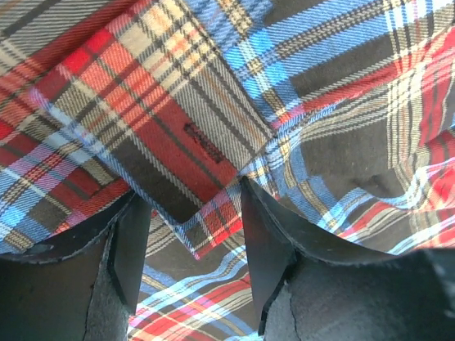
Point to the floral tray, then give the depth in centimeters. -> not in view
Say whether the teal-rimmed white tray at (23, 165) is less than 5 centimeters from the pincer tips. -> not in view
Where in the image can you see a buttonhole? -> (205, 145)
